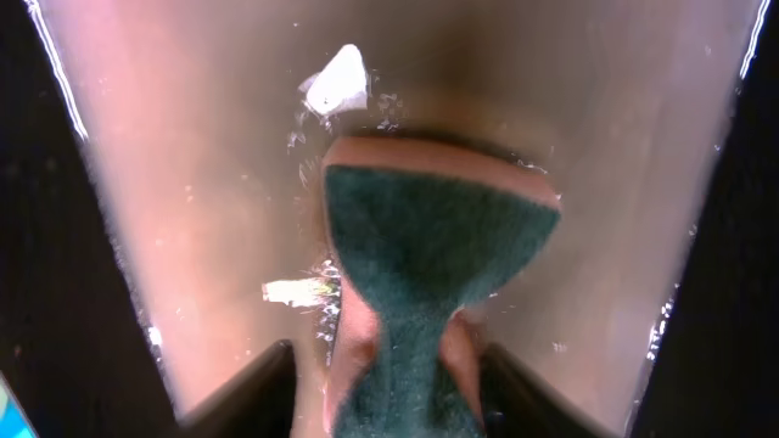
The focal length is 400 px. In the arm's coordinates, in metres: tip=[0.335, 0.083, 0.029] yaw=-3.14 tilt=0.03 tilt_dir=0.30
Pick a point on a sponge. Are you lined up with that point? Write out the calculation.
Sponge: pixel (442, 214)
Going straight down, the gripper lands at: (385, 347)
Error right in the picture ≈ 0.012 m
Error up in the picture ≈ 0.037 m
Picture right, in the arm's axes = (cos(yaw), sin(yaw)) = (cos(-3.14), sin(-3.14)) = (-1.000, -0.002)
Picture up, in the arm's axes = (-sin(yaw), cos(yaw)) = (0.002, -1.000)
Move = error right * picture right + error up * picture up = 0.012 * (-1.000, -0.002) + 0.037 * (0.002, -1.000) = (-0.012, -0.037) m
Goal = tip + move = (0.335, 0.083) + (-0.012, -0.037) = (0.323, 0.046) m
Distance to move = sqrt((-0.012)^2 + (-0.037)^2) = 0.039 m
Lined up (within 0.02 m)? 0.039 >= 0.02, so no
